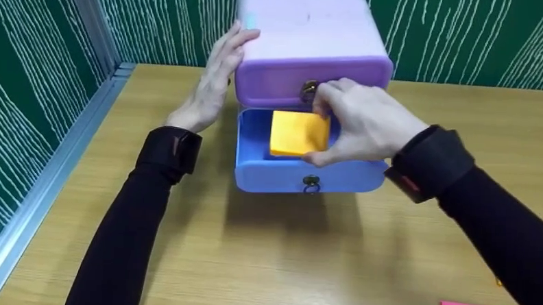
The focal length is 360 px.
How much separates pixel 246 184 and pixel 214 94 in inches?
4.74

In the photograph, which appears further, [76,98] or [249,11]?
[76,98]

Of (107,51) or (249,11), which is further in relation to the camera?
(107,51)

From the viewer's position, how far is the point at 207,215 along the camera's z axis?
21.86 inches

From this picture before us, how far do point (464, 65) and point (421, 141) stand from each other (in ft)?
1.721

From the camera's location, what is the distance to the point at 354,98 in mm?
399

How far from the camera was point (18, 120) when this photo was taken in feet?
2.001

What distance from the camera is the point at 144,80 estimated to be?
2.661 ft

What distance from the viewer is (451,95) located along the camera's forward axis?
728mm

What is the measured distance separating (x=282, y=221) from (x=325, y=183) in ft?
0.350

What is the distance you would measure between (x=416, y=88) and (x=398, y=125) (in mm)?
406

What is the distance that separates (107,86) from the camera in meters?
0.837

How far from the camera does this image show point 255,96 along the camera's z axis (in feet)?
1.590

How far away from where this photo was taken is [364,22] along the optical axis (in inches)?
20.34

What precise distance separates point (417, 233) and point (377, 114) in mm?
240

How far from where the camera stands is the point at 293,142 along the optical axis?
0.466 metres

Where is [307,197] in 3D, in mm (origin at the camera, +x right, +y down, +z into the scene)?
(58, 73, 579)

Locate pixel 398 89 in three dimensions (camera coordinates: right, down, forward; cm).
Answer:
(25.6, -12.5, 75.3)

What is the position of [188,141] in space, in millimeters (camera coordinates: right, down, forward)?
(-106, -13, 459)

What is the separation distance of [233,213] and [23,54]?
452mm
